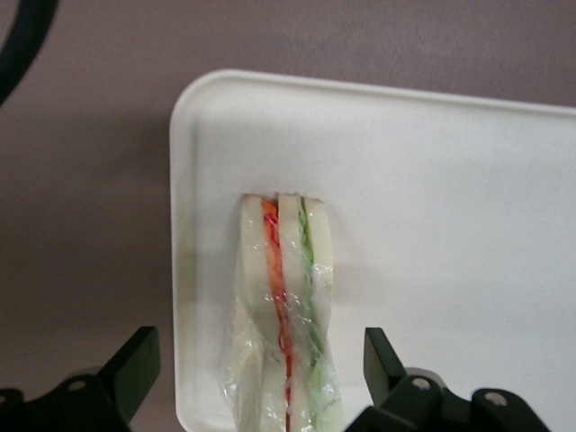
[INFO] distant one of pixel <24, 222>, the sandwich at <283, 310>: pixel <24, 222>
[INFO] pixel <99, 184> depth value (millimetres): 210
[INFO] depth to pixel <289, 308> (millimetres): 184
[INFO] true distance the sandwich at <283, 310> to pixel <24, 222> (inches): 7
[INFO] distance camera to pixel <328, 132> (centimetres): 20
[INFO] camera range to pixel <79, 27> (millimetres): 181
